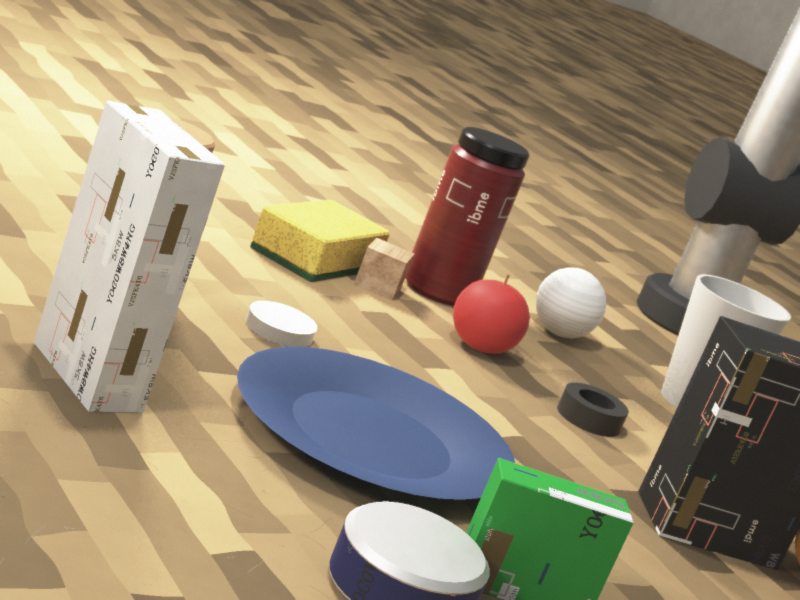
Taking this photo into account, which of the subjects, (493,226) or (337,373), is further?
(493,226)

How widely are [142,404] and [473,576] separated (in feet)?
0.801

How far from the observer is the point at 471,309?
3.877 ft

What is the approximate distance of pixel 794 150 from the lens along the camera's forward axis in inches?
56.01

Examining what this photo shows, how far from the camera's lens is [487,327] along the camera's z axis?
117.7 cm

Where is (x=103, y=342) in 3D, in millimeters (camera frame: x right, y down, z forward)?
(-177, 25, 848)

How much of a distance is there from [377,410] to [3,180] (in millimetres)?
400

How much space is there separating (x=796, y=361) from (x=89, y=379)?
0.467 metres

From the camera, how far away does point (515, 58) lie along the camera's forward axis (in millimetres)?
2966

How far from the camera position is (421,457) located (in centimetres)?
95.8

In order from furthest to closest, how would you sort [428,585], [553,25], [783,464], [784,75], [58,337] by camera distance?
1. [553,25]
2. [784,75]
3. [783,464]
4. [58,337]
5. [428,585]

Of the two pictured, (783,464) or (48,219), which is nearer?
(783,464)

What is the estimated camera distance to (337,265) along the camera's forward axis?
4.072 feet

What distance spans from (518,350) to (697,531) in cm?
30.2

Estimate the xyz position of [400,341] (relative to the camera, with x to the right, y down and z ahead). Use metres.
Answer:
(0.000, 0.034, 1.162)

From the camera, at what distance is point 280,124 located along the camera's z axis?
5.583ft

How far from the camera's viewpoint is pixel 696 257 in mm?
1474
